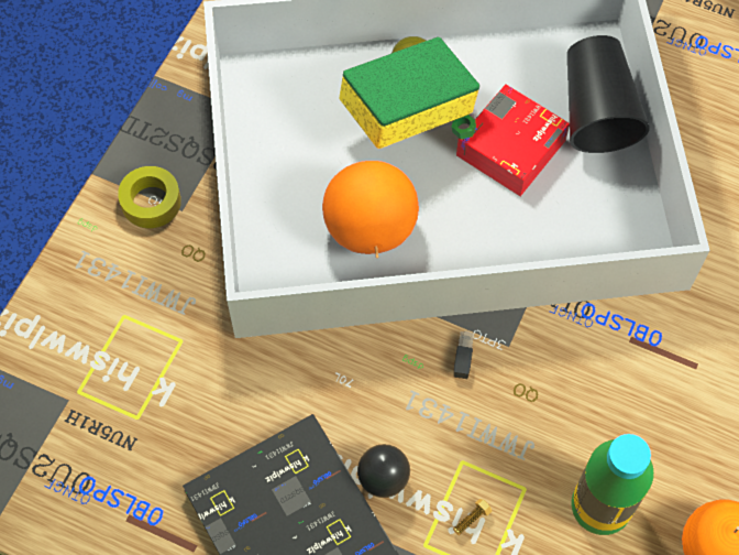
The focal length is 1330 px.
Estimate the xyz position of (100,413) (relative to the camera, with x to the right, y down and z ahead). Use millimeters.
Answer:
(-223, 113, 1114)

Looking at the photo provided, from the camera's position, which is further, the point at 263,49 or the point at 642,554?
the point at 263,49

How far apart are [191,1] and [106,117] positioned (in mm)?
249

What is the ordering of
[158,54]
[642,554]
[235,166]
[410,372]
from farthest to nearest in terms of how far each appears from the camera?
[158,54] > [235,166] > [410,372] > [642,554]

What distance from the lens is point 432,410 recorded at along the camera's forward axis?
1.12m

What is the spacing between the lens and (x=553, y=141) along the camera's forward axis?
119.4cm

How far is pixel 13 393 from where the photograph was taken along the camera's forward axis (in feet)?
3.68

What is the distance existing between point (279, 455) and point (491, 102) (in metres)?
0.38

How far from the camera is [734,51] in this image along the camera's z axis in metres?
1.28

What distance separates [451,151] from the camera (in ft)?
4.02

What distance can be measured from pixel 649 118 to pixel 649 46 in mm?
66

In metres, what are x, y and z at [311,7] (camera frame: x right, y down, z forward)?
(-0.053, -0.247, 1.222)

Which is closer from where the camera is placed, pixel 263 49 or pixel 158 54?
pixel 263 49

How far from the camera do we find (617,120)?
1218 millimetres

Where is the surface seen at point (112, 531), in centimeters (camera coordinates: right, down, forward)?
(-20.4, 20.2, 107.0)

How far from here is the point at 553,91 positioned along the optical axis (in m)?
1.25

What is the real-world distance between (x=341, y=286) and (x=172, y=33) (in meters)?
1.14

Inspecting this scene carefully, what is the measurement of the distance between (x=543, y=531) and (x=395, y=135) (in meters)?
0.36

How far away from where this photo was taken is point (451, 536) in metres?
1.07

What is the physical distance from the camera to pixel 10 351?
1139mm

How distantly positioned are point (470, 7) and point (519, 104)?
11.1 cm

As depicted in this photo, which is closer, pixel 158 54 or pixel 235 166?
pixel 235 166

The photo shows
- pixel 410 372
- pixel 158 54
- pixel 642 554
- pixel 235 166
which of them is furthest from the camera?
pixel 158 54
